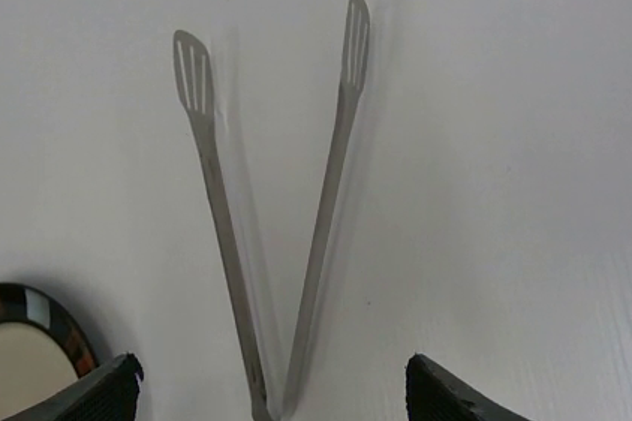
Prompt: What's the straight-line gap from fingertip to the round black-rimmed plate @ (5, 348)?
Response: ~397 millimetres

